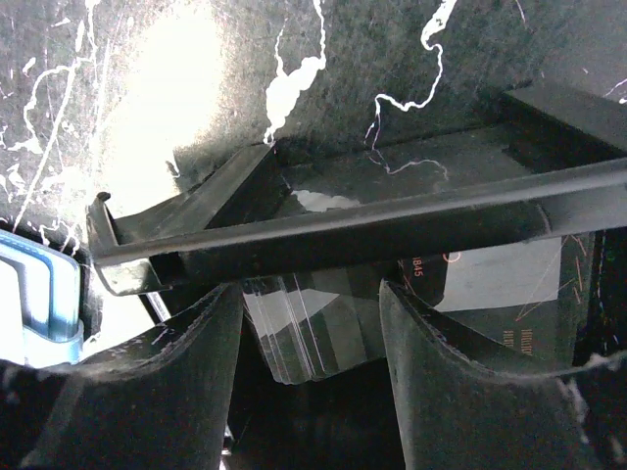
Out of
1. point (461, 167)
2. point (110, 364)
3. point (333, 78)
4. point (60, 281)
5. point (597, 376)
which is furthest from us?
point (60, 281)

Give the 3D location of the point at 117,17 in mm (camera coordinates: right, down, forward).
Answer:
(-67, -74, 126)

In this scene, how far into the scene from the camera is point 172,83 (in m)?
0.135

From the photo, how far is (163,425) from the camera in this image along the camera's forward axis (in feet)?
0.222

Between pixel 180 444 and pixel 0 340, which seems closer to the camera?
pixel 180 444

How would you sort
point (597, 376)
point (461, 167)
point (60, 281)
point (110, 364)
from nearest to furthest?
point (597, 376), point (110, 364), point (461, 167), point (60, 281)

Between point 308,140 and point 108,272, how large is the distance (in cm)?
8.2

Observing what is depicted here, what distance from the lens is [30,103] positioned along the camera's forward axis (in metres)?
0.145

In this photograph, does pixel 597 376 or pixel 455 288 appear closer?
pixel 597 376

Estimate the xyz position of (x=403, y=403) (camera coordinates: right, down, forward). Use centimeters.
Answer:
(2.4, 4.6, 10.7)

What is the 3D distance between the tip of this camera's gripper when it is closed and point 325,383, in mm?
51

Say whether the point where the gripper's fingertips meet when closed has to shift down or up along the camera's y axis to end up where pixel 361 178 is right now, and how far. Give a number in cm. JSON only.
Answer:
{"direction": "up", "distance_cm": 3.8}

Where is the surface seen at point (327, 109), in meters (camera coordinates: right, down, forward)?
(0.004, -0.045, 0.133)

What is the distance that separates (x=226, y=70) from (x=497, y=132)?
92 mm

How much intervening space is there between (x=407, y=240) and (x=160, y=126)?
11.3cm

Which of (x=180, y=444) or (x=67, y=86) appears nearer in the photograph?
(x=180, y=444)

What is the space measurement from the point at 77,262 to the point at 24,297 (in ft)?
0.089

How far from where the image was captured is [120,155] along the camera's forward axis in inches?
5.94

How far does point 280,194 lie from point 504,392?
0.294 ft

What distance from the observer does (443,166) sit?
0.356 ft

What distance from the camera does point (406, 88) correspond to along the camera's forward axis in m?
0.126

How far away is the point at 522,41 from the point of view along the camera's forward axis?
116 mm

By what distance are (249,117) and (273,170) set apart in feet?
0.073

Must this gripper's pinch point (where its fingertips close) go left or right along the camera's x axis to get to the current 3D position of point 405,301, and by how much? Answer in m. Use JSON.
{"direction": "right", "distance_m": 0.028}

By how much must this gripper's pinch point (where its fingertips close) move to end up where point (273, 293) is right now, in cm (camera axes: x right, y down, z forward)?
(-1.5, 0.2, 0.0)

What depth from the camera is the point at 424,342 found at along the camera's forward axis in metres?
0.086

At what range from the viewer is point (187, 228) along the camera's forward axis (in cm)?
8.6
